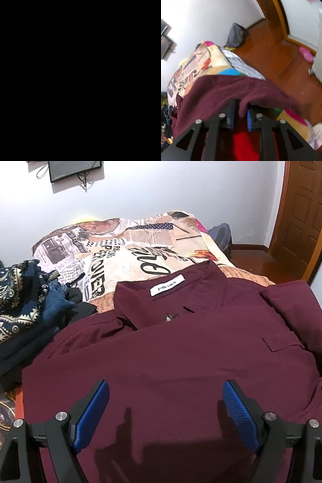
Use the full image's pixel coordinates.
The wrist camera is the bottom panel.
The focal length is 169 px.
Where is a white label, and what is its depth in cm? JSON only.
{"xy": [167, 287], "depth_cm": 27.5}
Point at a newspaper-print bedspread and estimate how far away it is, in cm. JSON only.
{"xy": [138, 243], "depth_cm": 52.7}
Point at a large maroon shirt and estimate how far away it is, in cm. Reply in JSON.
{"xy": [179, 358], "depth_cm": 18.8}
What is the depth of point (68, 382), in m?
0.185
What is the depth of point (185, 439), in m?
0.131
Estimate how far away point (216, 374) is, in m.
0.166
